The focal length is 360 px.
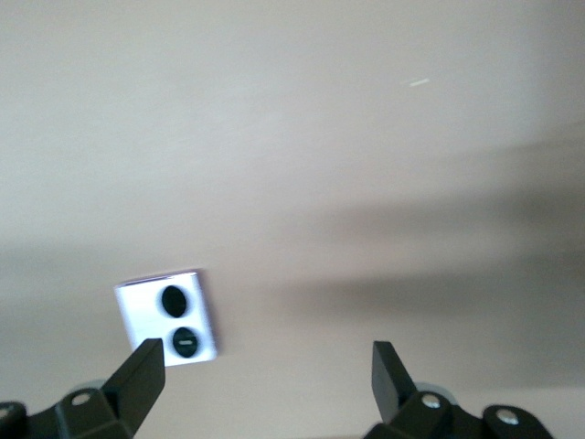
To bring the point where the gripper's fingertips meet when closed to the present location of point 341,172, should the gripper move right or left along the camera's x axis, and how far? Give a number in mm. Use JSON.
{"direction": "right", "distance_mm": 50}

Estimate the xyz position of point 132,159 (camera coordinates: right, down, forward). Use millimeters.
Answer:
(-145, -55, 316)

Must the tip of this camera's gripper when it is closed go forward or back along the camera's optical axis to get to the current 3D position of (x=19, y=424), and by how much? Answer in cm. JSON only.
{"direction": "back", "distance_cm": 6.5}

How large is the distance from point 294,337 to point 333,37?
0.26 meters

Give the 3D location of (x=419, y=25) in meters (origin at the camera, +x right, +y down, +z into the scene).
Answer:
(0.098, -0.155, 0.278)

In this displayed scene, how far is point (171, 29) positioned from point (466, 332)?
0.37 metres

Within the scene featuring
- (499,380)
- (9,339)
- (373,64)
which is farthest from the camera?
(9,339)

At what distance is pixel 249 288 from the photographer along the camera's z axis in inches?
12.81

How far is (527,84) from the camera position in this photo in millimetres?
277

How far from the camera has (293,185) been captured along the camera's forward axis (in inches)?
12.08

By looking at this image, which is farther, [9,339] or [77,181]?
[9,339]

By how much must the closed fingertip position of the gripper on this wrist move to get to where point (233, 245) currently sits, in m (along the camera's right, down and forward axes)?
(-0.045, -0.037, 0.157)

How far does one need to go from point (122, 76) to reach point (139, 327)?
230 mm

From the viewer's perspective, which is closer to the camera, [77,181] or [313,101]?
[313,101]

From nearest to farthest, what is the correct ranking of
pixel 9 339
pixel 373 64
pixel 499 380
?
pixel 373 64 → pixel 499 380 → pixel 9 339

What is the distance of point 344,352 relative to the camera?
32.7 cm

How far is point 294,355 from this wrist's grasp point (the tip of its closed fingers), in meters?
0.18

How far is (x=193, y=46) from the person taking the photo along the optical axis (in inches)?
11.66

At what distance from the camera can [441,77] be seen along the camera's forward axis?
28.2 cm

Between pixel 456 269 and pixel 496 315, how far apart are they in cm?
5.6

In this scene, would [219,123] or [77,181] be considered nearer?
[219,123]

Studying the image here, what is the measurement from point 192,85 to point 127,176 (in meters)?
0.10

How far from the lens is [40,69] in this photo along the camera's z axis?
31.1 cm

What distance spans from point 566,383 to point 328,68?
34.5cm

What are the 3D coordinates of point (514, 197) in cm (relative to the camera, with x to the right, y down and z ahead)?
(18.2, -2.0, 29.2)

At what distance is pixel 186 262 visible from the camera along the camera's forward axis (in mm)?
327

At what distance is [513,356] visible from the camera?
31.3 cm
